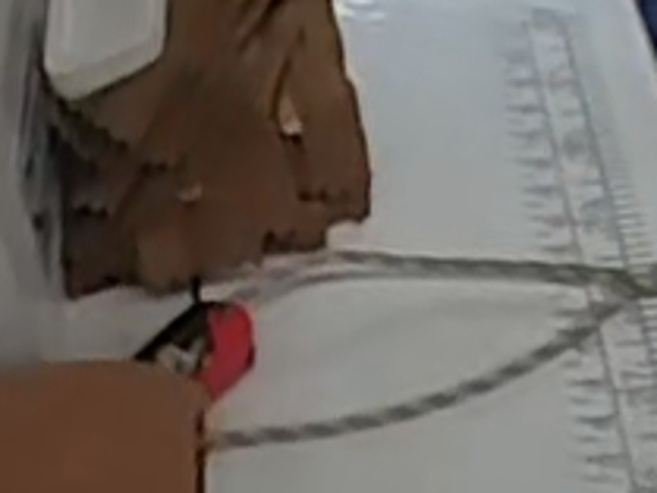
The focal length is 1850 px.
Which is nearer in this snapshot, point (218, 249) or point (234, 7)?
point (218, 249)

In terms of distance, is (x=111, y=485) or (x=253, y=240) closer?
(x=111, y=485)

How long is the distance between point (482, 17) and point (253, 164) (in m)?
0.08

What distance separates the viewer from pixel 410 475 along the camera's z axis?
1.173ft

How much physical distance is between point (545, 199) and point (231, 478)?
0.10m

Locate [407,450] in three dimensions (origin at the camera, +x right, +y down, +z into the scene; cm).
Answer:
(1.5, 4.0, 36.2)

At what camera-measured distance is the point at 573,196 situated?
1.357 ft

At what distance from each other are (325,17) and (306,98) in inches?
1.92

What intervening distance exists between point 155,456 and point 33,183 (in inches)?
2.99

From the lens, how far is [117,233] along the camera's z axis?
1.326ft

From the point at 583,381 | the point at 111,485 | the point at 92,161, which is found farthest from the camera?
the point at 92,161

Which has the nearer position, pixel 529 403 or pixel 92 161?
pixel 529 403

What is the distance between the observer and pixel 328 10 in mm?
469

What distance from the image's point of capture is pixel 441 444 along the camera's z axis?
36.2 centimetres

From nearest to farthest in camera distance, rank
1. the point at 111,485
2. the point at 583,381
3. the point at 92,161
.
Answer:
the point at 111,485 < the point at 583,381 < the point at 92,161

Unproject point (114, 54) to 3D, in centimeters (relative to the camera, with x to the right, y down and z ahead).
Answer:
(-4.1, -3.7, 35.6)

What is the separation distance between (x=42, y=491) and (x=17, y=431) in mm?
13

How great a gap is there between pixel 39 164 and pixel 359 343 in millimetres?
79

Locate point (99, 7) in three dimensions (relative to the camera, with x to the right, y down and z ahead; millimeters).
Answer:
(-46, -47, 363)

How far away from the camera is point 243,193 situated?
0.41 m

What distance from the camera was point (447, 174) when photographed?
1.375ft

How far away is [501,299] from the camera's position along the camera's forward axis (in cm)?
38.9

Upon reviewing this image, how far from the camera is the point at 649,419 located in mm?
364
